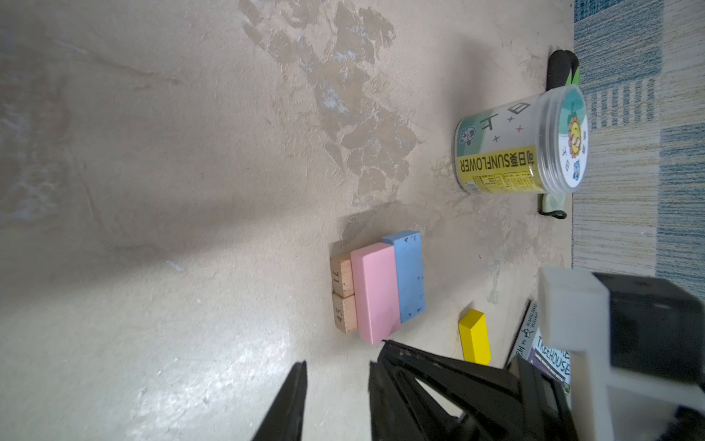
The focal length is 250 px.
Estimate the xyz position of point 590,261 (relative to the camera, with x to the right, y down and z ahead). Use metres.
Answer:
(0.527, 0.093, 0.515)

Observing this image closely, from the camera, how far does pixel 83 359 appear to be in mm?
113

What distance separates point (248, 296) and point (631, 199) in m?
0.678

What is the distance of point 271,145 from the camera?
15.6cm

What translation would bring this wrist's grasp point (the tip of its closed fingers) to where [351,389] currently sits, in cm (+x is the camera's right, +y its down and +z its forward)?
(1.1, 8.2, 10.5)

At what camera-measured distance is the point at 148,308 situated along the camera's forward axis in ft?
0.412

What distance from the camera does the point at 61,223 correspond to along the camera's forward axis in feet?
0.353

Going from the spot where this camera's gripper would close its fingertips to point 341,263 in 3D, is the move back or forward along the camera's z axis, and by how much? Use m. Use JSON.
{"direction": "forward", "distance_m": 0.078}

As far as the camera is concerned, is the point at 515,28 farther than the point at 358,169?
Yes

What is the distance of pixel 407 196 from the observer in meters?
0.225

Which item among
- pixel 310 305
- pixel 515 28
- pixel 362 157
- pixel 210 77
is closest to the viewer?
pixel 210 77

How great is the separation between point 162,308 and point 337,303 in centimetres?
10.5

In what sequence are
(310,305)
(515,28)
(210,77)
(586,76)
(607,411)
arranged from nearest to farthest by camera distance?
(607,411)
(210,77)
(310,305)
(515,28)
(586,76)

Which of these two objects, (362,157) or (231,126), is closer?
(231,126)

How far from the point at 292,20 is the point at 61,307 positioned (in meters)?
0.188

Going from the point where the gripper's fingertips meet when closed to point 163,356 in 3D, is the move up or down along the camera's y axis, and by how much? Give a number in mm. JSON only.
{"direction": "down", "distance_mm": 19}

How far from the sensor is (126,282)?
12.0 cm

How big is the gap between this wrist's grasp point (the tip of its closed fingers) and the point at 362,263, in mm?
74

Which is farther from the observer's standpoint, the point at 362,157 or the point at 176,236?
the point at 362,157

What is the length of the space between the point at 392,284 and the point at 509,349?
304mm

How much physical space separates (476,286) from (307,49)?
0.295m

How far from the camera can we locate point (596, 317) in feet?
0.336

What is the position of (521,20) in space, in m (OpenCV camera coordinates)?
(0.250, -0.245, 0.335)

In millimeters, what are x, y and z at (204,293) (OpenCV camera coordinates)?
(-75, 42, 139)

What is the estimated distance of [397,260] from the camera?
0.180 meters

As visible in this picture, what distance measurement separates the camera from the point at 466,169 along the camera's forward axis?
25.2 centimetres

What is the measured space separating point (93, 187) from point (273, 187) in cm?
8.3
